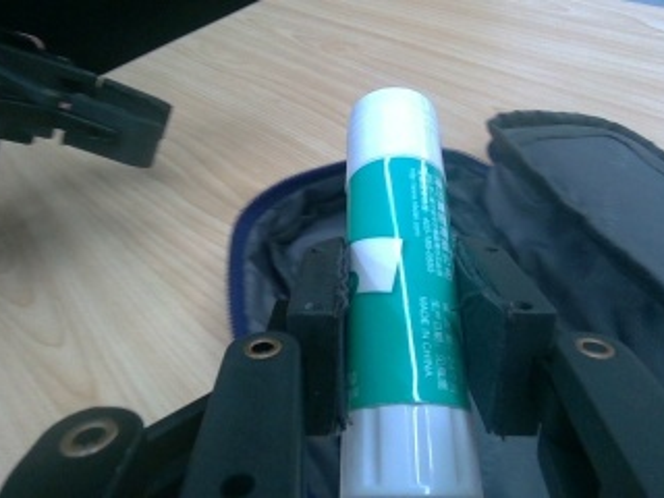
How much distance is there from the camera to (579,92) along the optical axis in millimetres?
302

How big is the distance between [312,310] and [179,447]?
0.028 meters

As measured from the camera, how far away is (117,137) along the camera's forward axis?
0.725 feet

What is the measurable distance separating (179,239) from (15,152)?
0.192 metres

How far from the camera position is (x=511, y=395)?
0.244 feet

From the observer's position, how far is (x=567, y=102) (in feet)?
0.971

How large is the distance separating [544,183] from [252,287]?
0.135 m

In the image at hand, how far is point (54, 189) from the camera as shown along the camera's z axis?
0.317 metres

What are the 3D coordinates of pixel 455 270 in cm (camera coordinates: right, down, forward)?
(2.7, 0.5, 9.5)

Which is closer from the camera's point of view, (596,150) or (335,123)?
(596,150)

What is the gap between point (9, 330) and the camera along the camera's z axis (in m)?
0.239

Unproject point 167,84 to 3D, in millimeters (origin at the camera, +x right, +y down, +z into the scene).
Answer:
(-141, -142, 398)

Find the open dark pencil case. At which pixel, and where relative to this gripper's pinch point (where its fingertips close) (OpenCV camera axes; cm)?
(640,239), offset (10.2, -1.0, 5.3)

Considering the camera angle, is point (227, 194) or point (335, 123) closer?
point (227, 194)

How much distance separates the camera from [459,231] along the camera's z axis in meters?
0.221

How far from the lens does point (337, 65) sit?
0.377m

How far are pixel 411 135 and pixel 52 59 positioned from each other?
229mm

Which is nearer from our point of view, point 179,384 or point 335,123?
point 179,384
